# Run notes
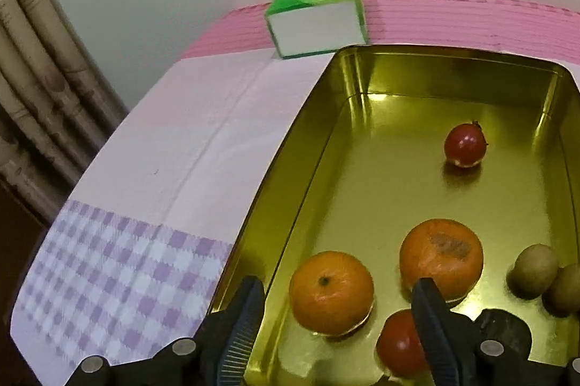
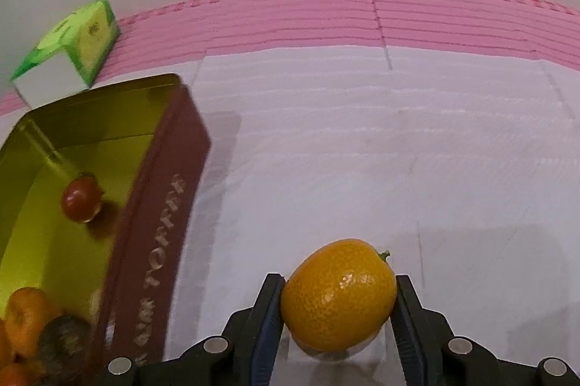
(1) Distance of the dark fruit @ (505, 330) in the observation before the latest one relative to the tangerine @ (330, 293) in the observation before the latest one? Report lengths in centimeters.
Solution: The distance separating the tangerine @ (330, 293) in the observation before the latest one and the dark fruit @ (505, 330) in the observation before the latest one is roughly 8.1 cm.
